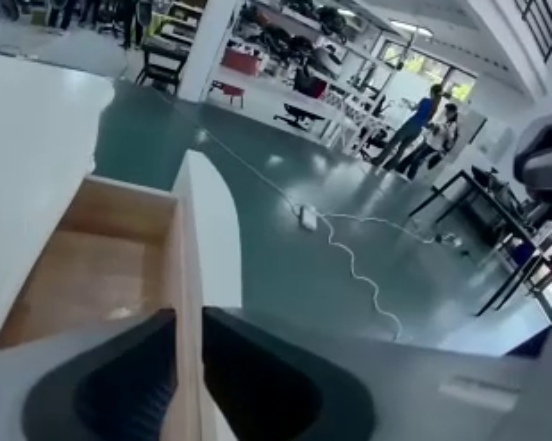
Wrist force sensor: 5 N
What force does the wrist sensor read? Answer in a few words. 5 N
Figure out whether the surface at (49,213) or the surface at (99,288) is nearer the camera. surface at (49,213)
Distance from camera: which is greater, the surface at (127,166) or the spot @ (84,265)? surface at (127,166)
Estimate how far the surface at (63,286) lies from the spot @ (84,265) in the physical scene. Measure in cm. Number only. 3.8
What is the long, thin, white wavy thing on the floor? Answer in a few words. A power cable
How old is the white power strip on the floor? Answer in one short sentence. I can't tell its age from the photo.
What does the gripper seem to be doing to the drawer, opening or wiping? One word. Opening
